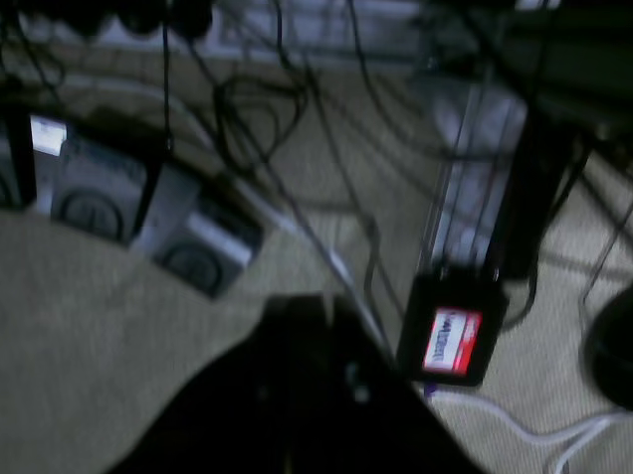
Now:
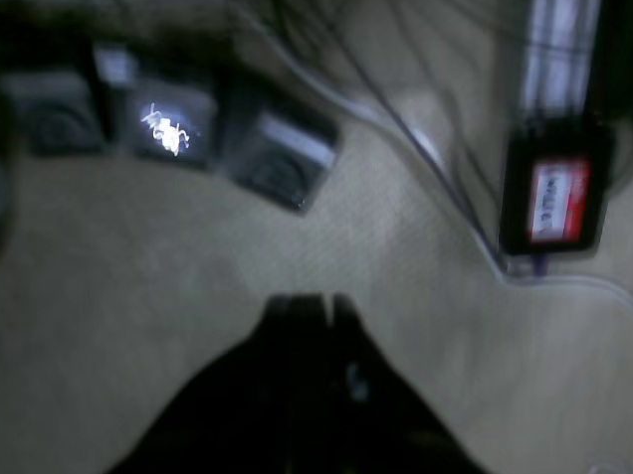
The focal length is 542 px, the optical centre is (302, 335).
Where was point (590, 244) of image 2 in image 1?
[475, 382]
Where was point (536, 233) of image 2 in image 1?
[428, 363]
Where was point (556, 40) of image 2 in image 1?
[466, 204]
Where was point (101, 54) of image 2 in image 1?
[37, 124]
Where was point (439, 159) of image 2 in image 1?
[349, 280]
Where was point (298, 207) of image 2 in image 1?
[211, 293]
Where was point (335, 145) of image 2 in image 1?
[256, 246]
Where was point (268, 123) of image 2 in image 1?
[192, 215]
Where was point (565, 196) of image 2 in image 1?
[458, 338]
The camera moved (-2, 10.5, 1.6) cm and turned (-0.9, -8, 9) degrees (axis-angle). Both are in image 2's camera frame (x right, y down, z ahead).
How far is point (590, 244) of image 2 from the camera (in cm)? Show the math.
Same point in image 1: (475, 382)
Lens distortion: small
With the camera's turn undone = (475, 382) rotated by (0.9, 8, -9) degrees = (567, 341)
Disparity in y = 341 - 244 = 97 px
Pixels from centre = 341 - 335 = 6 px
Depth = (focal length * move down - pixels from centre * move ahead) / disparity = (542 * 10.5 - 6 * 1.6) / 97 = (5691 - 9.6) / 97 = 5681.4 / 97 = 58.6 cm
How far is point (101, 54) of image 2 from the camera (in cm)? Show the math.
Same point in image 1: (37, 124)
Lens distortion: small
With the camera's turn undone = (37, 124) rotated by (0.9, 8, -9) degrees = (96, 163)
Disparity in y = 163 - 54 = 109 px
Pixels from centre = 163 - 335 = -172 px
Depth = (focal length * move down - pixels from centre * move ahead) / disparity = (542 * 10.5 - (-172) * 1.6) / 109 = (5691 - (-275.2)) / 109 = 5966.2 / 109 = 54.7 cm
